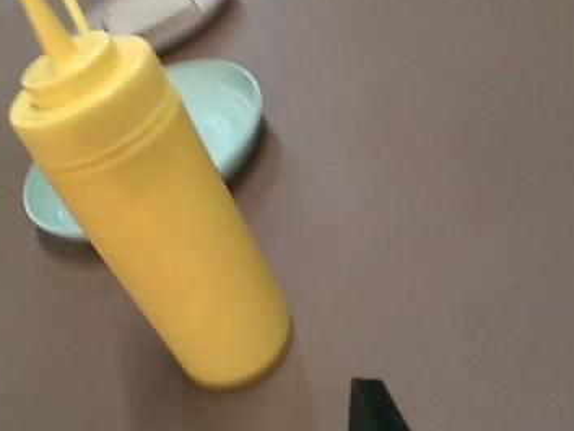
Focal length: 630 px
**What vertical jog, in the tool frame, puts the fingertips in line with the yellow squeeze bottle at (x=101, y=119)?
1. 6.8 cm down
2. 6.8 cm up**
2.

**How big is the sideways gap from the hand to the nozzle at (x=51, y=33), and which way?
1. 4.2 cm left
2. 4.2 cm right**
1.

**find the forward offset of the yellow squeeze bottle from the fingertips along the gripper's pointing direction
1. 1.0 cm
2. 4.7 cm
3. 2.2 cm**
2.

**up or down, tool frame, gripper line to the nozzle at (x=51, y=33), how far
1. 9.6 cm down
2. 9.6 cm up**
2.

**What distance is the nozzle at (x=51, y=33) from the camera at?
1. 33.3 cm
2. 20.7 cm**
2.

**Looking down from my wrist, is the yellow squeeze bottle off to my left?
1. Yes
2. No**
1.

